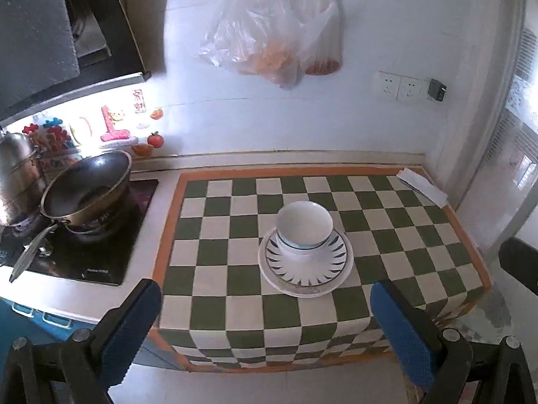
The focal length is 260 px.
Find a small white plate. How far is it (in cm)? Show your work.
Pixel: (321, 273)
Opposite edges: (258, 262), (353, 264)
Span in the image = sqrt((353 - 258)**2 + (264 - 262)**2) = 95 px
Real span ~ 20.2 cm
Distance from the camera = focal length * real span / span in the image = 260 * 20.2 / 95 = 55.3 cm
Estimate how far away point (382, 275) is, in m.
0.54
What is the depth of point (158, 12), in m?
0.49
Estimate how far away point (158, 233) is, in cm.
64.0
